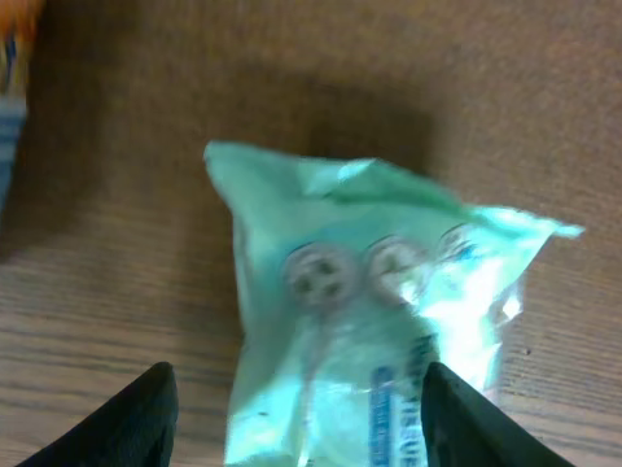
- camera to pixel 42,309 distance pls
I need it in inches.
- Somewhere near 4.5 inches.
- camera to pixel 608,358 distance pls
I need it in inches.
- Somewhere near 6.3 inches.
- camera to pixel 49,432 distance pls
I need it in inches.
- Somewhere near 4.9 inches.
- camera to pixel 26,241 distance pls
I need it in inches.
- Somewhere near 4.3 inches.
